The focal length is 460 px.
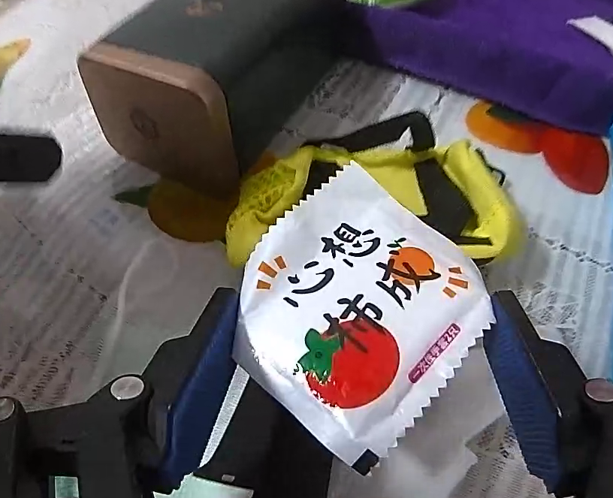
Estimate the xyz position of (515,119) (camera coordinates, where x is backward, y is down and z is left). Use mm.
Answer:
(-223, -68, -112)

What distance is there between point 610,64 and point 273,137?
232mm

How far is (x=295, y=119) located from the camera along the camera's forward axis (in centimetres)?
23.1

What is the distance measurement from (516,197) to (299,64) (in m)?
0.120

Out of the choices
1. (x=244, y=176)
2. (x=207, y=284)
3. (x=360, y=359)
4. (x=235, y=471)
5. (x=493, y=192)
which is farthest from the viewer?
(x=244, y=176)

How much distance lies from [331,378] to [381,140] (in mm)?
114

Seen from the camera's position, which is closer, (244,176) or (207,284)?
(207,284)

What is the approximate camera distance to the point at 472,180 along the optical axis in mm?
166

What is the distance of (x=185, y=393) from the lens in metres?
0.081

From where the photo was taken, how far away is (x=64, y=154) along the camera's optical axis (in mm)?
224

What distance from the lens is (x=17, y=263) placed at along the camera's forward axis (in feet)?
0.615

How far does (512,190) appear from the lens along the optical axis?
0.657 ft

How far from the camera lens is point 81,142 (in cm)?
22.8

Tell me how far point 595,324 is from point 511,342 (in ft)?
0.326

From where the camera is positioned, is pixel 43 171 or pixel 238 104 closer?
pixel 43 171

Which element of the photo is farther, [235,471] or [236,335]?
[235,471]

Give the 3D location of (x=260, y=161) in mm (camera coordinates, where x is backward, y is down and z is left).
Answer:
(-215, -41, 22)

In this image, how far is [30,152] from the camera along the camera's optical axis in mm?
136

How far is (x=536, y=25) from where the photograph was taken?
0.273 m

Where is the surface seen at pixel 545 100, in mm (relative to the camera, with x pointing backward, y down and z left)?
(-212, -76, -126)

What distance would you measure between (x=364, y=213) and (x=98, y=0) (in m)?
0.342

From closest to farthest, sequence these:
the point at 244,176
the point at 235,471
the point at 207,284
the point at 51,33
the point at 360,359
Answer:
1. the point at 360,359
2. the point at 235,471
3. the point at 207,284
4. the point at 244,176
5. the point at 51,33

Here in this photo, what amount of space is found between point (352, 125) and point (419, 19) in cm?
6.8
